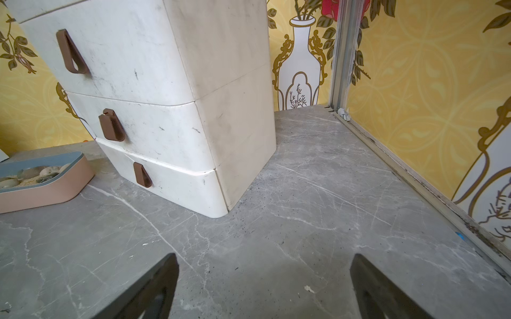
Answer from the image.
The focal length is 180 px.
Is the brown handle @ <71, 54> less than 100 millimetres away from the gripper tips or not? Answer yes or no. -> no
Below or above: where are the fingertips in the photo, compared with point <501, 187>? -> below
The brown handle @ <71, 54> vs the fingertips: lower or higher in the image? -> higher
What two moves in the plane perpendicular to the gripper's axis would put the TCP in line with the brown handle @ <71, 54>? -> left by 196 millimetres, up by 96 millimetres
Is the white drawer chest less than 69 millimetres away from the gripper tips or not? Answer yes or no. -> no
